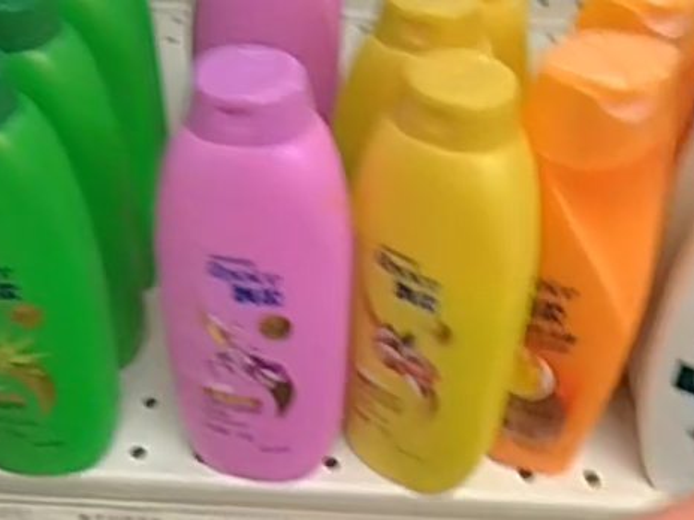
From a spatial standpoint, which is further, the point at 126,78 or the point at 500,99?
the point at 126,78

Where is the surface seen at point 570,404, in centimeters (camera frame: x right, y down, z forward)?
(7.9, 5.1, 32.8)

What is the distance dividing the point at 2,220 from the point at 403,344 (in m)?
0.130

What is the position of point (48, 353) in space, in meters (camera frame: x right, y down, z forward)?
(-0.098, 0.031, 0.301)

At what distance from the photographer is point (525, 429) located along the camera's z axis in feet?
1.127

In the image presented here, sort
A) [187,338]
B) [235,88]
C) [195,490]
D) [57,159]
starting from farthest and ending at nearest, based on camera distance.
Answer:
[195,490] → [187,338] → [57,159] → [235,88]

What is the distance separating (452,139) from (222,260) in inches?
3.05

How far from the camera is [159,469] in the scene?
0.351 meters

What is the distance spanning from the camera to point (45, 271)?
11.20 inches

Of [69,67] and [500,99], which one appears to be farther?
[69,67]

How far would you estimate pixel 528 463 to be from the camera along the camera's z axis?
35.5 cm

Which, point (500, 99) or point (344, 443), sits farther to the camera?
point (344, 443)

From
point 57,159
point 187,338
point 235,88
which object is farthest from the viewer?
point 187,338

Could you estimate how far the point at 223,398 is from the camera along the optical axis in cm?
31.6

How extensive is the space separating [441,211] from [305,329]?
6.0 cm

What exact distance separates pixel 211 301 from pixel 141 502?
0.102 meters

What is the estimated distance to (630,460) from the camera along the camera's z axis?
0.355 metres

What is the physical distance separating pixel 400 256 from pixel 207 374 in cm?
8.1

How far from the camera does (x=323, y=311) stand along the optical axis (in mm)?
293

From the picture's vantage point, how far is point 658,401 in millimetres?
326

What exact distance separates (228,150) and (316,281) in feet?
0.173

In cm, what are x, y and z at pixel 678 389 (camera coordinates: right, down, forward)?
(11.4, 4.4, 31.9)

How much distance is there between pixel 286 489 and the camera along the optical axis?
1.129 feet
